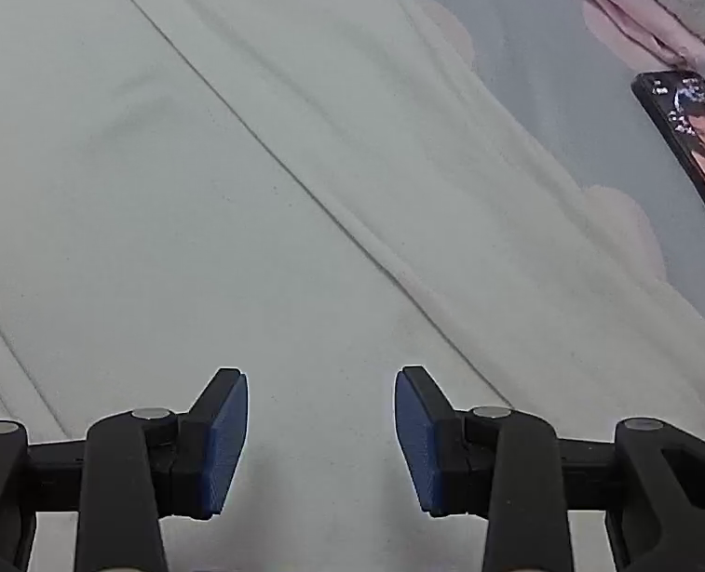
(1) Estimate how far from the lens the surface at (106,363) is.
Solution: 23 cm
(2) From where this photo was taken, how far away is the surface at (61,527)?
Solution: 19 cm
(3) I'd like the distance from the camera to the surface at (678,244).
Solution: 33 cm
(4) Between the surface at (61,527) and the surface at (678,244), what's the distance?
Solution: 31 cm
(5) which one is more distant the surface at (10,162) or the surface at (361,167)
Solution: the surface at (361,167)
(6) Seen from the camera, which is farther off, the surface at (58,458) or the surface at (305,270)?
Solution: the surface at (305,270)
